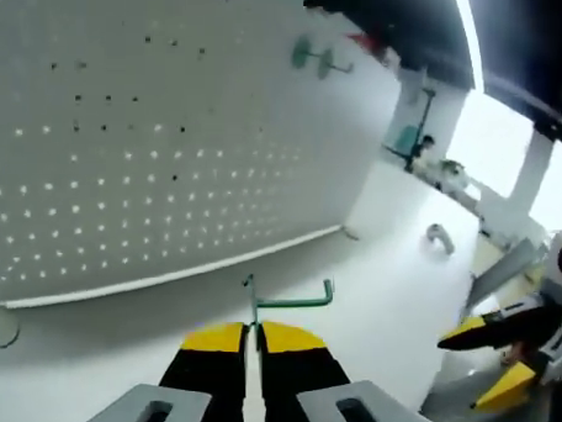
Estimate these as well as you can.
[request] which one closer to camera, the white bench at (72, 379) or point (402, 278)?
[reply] Should be the white bench at (72, 379).
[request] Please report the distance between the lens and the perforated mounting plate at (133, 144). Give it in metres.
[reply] 0.203 m, roughly.
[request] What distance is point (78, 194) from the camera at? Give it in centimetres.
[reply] Approximately 18.5 cm.
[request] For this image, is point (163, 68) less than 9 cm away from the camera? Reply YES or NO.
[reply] NO.
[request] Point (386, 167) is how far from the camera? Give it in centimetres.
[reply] I'd say 170.0 cm.
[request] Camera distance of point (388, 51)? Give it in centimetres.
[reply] Its depth is about 374.5 cm.
